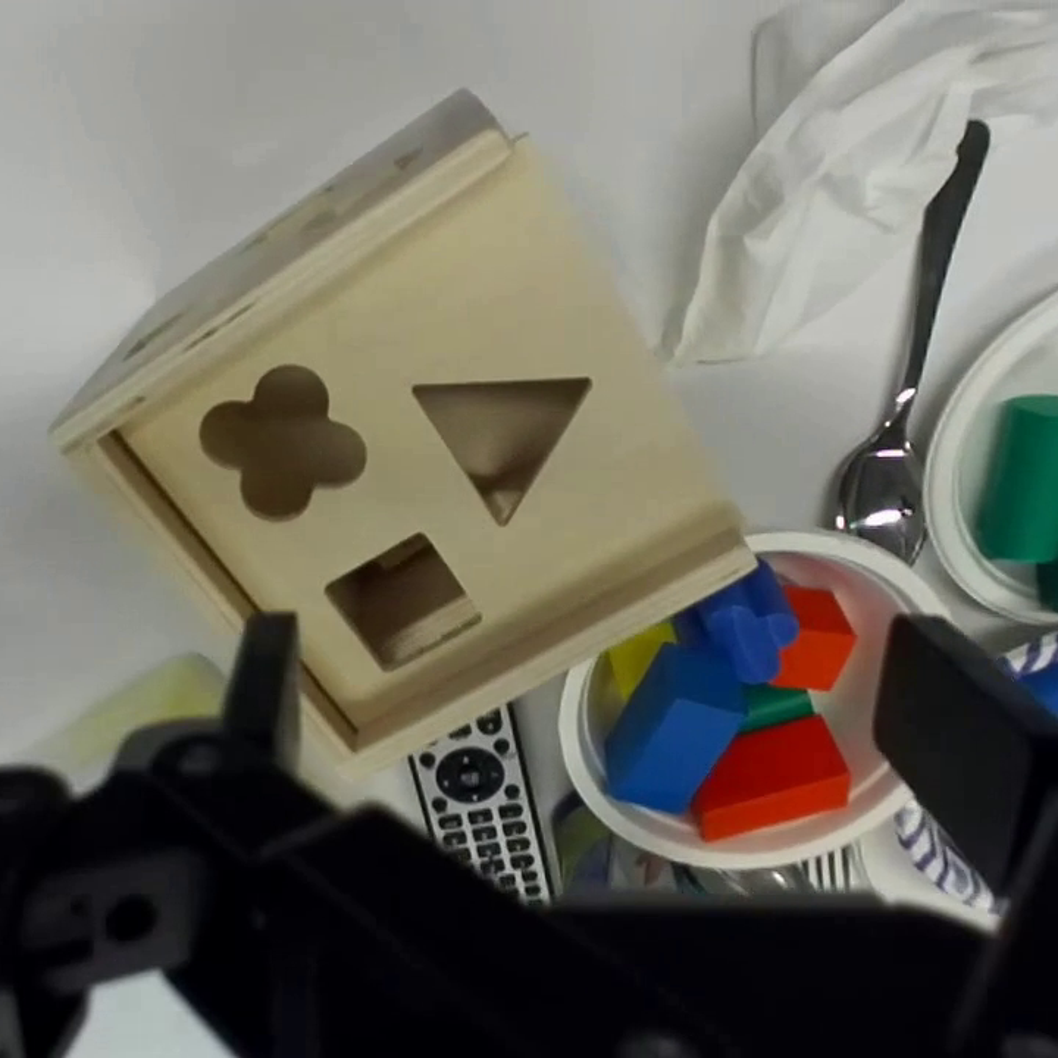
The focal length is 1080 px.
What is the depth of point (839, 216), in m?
0.389
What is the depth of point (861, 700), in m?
0.446
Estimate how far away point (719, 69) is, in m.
0.383
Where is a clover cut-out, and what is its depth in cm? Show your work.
Location: (275, 438)
Edges: (251, 397), (314, 492)
Size in pixels = √((314 − 251)² + (492 − 397)²) = 114 px
Real size ≈ 3.2 cm
Distance = focal length × real size ÷ size in pixels = 1080 × 3.2 ÷ 114 = 30.3 cm
